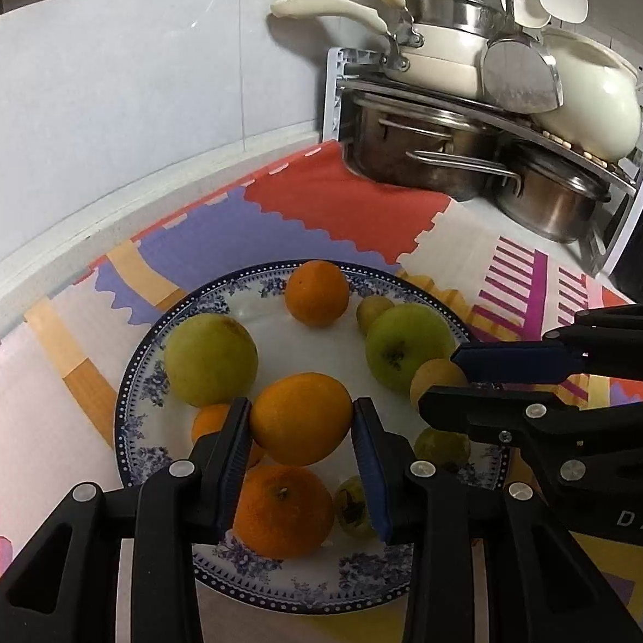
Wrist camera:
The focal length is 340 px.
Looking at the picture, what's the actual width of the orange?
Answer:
Edge to edge, the orange spans 34 mm.
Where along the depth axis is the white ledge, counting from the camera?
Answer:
The camera is separated from the white ledge by 223 mm.
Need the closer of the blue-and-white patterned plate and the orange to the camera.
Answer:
Between the blue-and-white patterned plate and the orange, the lens is nearest to the orange.
